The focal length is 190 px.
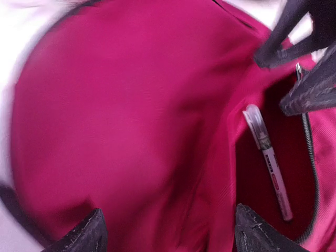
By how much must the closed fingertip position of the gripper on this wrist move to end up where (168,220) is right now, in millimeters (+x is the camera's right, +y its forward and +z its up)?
(-1, 31, -18)

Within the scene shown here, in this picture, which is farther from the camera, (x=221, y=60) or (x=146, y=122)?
(x=221, y=60)

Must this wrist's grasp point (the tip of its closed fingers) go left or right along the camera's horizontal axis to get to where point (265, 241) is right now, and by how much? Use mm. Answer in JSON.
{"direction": "right", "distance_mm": 38}

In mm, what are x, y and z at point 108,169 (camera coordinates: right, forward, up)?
(-40, 117, -29)

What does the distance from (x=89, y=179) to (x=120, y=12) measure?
15.1 centimetres

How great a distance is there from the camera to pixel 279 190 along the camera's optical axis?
0.505 feet

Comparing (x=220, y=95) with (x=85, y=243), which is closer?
(x=85, y=243)

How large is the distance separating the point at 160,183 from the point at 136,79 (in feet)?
0.278

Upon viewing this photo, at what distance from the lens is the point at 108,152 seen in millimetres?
120

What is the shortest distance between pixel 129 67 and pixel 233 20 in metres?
0.129

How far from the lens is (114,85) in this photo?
13.8 cm

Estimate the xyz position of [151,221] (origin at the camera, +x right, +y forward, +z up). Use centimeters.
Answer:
(-1.2, 12.0, -6.7)

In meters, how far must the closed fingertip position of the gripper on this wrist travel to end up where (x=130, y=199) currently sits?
0.037

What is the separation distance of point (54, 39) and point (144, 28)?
8.4cm

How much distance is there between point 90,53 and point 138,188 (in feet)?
0.363

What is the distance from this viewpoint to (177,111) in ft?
0.509

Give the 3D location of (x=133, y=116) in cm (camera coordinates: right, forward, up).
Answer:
(-2.6, 13.7, 0.8)

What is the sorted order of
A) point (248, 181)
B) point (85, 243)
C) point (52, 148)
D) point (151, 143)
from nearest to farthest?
point (85, 243) → point (52, 148) → point (151, 143) → point (248, 181)

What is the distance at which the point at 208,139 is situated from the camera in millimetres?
158

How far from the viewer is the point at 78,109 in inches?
4.71

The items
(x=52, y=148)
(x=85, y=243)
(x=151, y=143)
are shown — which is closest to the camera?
(x=85, y=243)

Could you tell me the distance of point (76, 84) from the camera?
0.123m

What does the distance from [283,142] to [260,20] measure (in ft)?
0.794

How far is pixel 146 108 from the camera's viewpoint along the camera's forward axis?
0.474 ft

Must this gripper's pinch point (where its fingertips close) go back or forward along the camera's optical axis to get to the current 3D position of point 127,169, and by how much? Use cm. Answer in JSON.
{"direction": "forward", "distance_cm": 2.8}

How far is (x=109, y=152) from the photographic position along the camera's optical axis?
121 millimetres

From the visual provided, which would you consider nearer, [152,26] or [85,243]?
[85,243]
